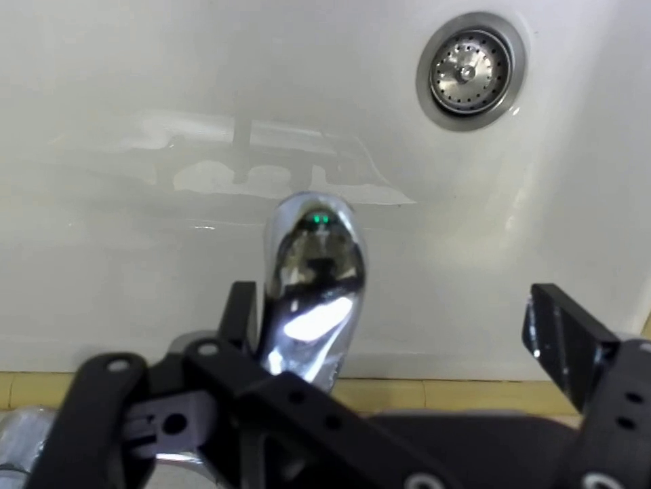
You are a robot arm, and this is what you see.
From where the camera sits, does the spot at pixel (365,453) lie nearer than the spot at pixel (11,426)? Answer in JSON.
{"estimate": true}
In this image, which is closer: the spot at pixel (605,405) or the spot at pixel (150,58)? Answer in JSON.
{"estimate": "spot at pixel (605,405)"}
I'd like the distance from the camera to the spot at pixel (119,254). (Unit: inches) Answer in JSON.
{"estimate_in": 19.1}
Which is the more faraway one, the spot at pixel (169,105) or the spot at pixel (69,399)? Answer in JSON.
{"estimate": "spot at pixel (169,105)"}
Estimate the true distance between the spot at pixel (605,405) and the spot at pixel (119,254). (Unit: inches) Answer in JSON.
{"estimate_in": 18.4}
